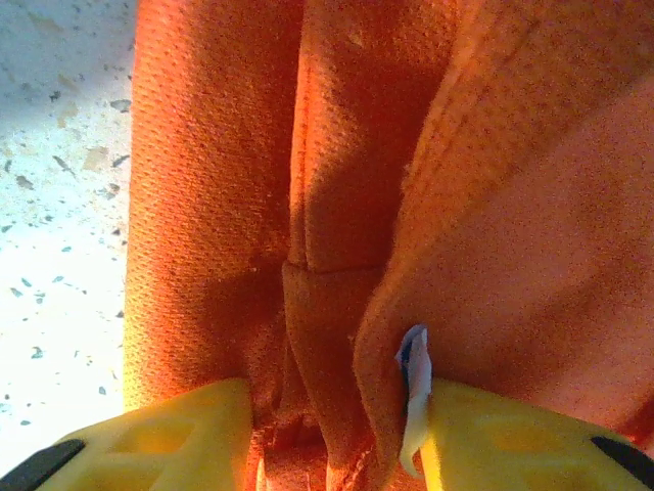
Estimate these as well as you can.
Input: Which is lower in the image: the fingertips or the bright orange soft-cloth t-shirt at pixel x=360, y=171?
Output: the fingertips
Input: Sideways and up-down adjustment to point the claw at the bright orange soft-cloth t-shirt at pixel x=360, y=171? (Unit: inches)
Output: 0.2in to the right, then 2.1in up
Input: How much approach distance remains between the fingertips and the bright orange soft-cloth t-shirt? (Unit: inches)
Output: 0.2in
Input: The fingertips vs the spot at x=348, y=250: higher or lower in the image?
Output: lower
